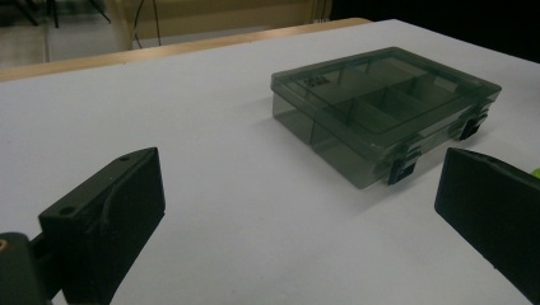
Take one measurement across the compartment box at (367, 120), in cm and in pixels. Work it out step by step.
Actual span ≈ 20.9 cm
Endpoints: (297, 136), (498, 91)
Span in pixels = √((498 - 297)² + (136 - 91)²) = 206 px
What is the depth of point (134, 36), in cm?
139.0
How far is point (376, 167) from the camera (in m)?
0.204
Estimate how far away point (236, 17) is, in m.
1.586
